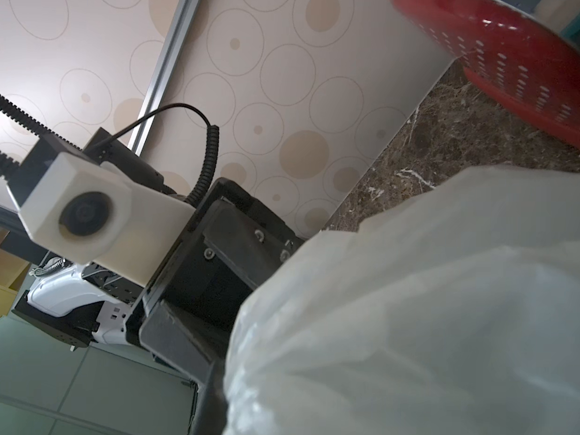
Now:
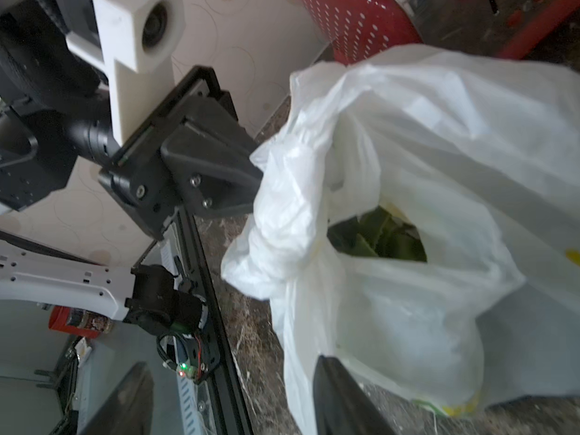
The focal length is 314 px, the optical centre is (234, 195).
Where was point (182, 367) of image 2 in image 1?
hidden
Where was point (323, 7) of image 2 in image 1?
[431, 30]
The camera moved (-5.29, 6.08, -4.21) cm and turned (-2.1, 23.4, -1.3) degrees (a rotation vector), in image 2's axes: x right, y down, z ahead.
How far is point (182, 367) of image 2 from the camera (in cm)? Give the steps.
Same point in image 1: hidden, so can't triangulate
Estimated depth ≈ 52.2 cm
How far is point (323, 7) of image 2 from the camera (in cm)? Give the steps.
Same point in image 1: (431, 30)
Lens distortion: small, but non-square pixels can throw off triangulation
Estimated depth ≈ 39.1 cm
